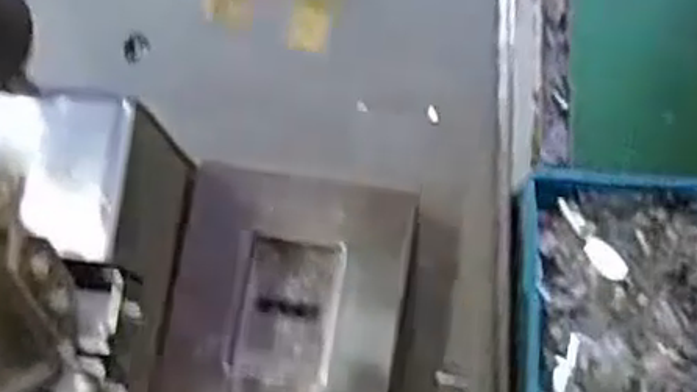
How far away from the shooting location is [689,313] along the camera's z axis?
1.059 feet

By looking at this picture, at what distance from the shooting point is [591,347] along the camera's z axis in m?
0.324

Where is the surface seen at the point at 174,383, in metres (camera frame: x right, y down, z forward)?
(-0.049, 0.053, 0.284)

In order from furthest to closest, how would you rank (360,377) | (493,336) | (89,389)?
(493,336) → (360,377) → (89,389)

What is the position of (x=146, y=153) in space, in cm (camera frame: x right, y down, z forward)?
(-5.4, -1.1, 26.8)

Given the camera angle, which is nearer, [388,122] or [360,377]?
[360,377]

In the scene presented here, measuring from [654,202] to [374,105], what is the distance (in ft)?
0.317

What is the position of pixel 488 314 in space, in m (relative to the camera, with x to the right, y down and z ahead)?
(0.043, 0.037, 0.313)

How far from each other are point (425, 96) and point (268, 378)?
0.103 m

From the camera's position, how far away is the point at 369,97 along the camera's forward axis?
0.324 m

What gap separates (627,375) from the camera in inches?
12.65

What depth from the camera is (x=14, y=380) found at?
22.4 cm

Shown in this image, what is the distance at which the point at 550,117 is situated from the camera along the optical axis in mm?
372

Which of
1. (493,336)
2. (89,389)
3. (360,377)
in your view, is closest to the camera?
(89,389)

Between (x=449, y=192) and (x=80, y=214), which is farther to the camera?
(x=449, y=192)

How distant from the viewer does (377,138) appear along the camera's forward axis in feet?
1.056

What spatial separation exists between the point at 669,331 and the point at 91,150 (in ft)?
0.625

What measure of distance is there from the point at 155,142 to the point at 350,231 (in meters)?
0.063

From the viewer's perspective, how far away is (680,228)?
0.327 metres

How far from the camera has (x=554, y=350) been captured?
1.063ft

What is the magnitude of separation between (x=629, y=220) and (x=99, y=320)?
0.176 m

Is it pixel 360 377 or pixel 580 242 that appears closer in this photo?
pixel 360 377

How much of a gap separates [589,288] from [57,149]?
6.93 inches
